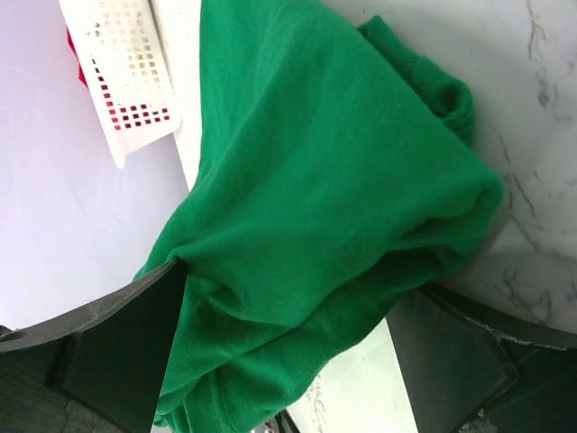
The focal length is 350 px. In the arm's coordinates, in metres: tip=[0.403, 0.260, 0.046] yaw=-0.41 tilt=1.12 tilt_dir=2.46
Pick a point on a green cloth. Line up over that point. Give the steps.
Green cloth: at (339, 196)
Where the gripper would land: (282, 266)
Error right in the picture ~ 0.027 m
Error up in the picture ~ 0.048 m
Picture right, in the arm's axes = (cos(yaw), sin(yaw)) = (cos(-0.41), sin(-0.41)) = (0.917, -0.399)
Picture up, in the arm's axes = (-sin(yaw), cos(yaw)) = (0.399, 0.917)
Move = error right * picture right + error up * picture up = 0.027 * (0.917, -0.399) + 0.048 * (0.399, 0.917) = (0.044, 0.033) m
Target = tip + move = (0.403, 0.260) + (0.044, 0.033) = (0.447, 0.293) m
Length of the move = sqrt(0.044**2 + 0.033**2) = 0.055 m
Lined up before the move (within 0.02 m)? 0.055 >= 0.02, so no
